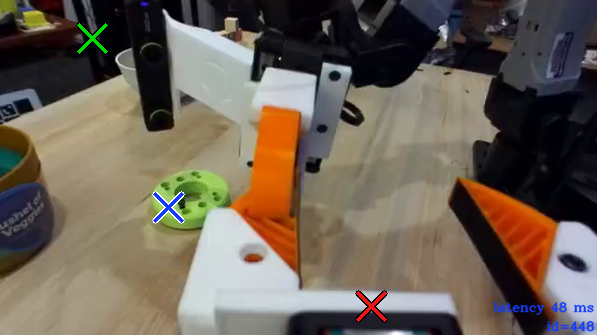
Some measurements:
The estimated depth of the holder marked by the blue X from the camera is 376 millimetres.
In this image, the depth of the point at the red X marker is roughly 119 millimetres.
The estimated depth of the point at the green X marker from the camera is 2578 millimetres.
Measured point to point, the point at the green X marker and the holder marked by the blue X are 2816 millimetres apart.
